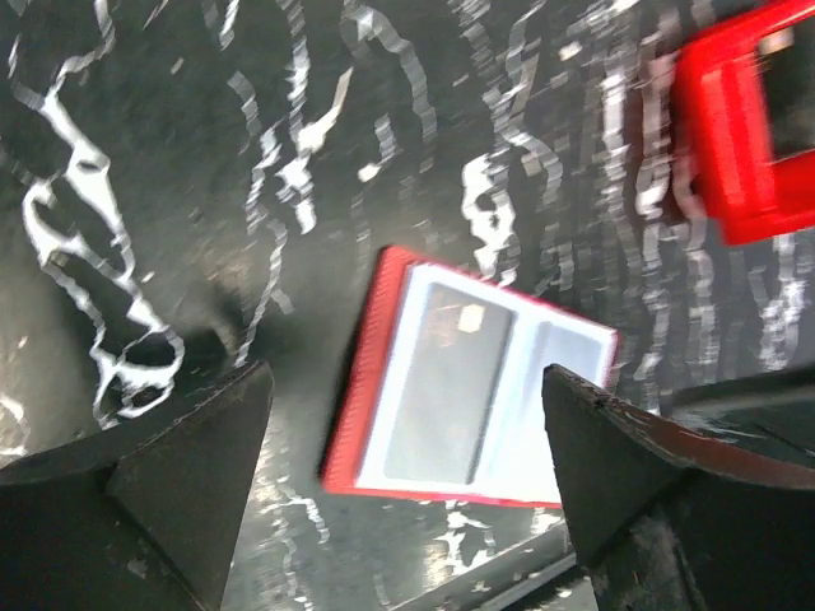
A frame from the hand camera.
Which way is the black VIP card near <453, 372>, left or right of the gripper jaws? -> Right.
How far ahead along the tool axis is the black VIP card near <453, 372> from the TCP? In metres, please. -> 0.040 metres.
